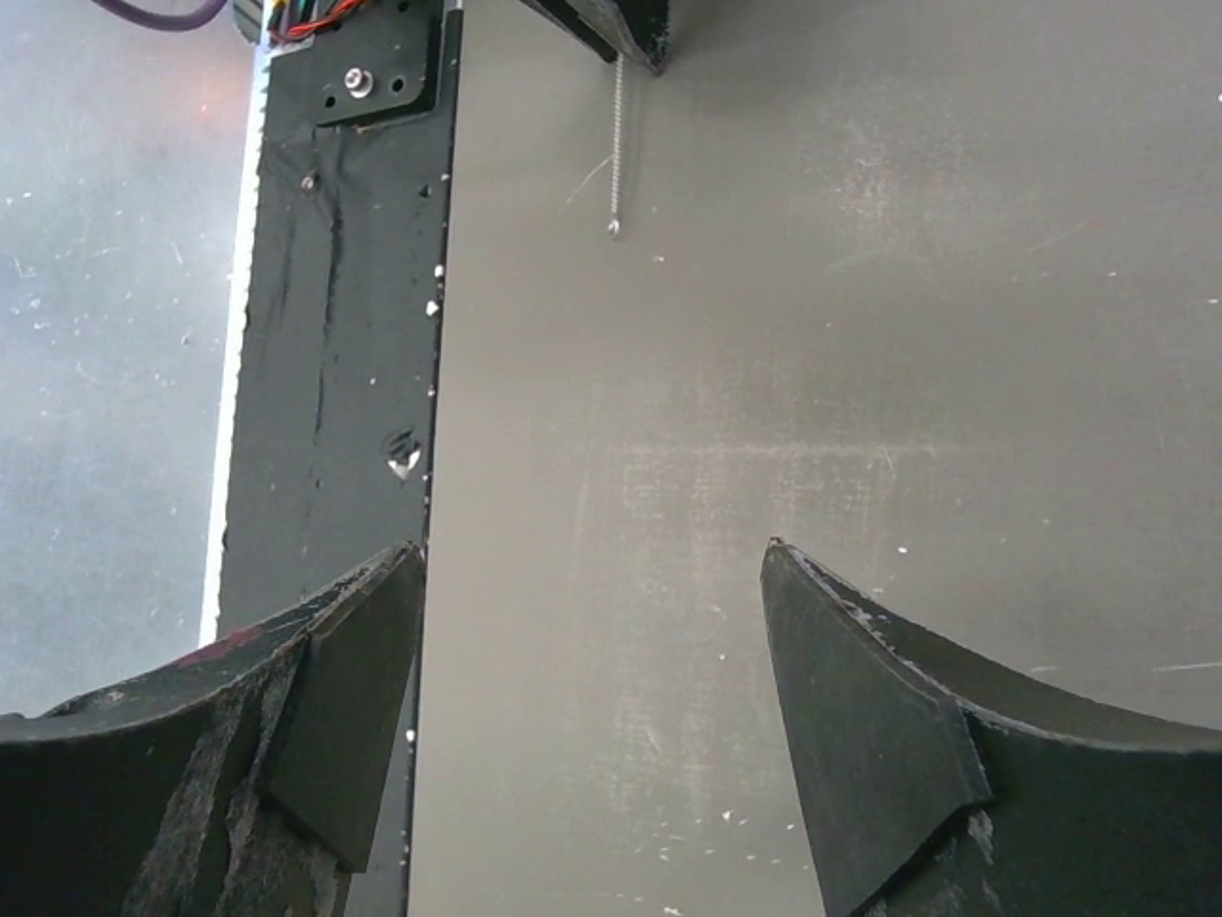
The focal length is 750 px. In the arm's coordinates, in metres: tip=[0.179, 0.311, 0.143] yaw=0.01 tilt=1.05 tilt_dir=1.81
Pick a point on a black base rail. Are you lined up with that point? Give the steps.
Black base rail: pixel (346, 287)
Spot straight below the gripper: (729, 567)
Gap right in the image ≈ -0.181 m
Gap up in the image ≈ 0.130 m
Image right, in the arm's axes = (cos(yaw), sin(yaw)) = (cos(0.01), sin(0.01)) = (1.000, 0.010)
Image up, in the arm's axes = (-sin(yaw), cos(yaw)) = (-0.010, 1.000)
Move = gap right · image right + gap up · image up = -0.181 · (1.000, 0.010) + 0.130 · (-0.010, 1.000) = (-0.182, 0.128) m
Goal = tip + move = (0.179, 0.311) + (-0.182, 0.128) = (-0.003, 0.439) m
Distance to move = √((-0.182)² + 0.128²) = 0.223 m
Lined up (within 0.02 m)? 0.223 ≥ 0.02, so no
